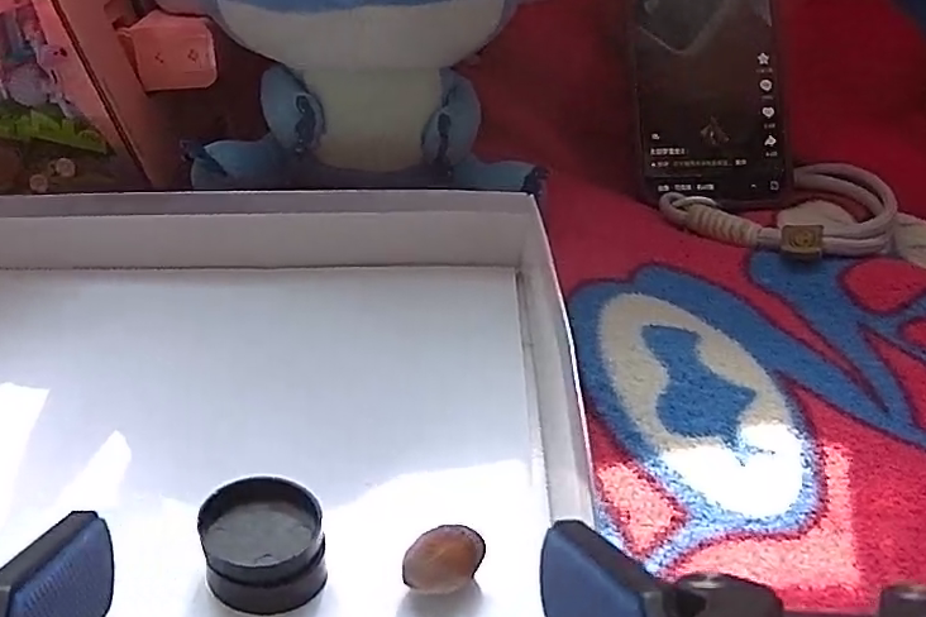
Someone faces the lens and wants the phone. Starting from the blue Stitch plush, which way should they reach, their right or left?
left
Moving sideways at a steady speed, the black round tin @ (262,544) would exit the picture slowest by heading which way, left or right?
right
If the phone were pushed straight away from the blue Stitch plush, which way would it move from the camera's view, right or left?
right
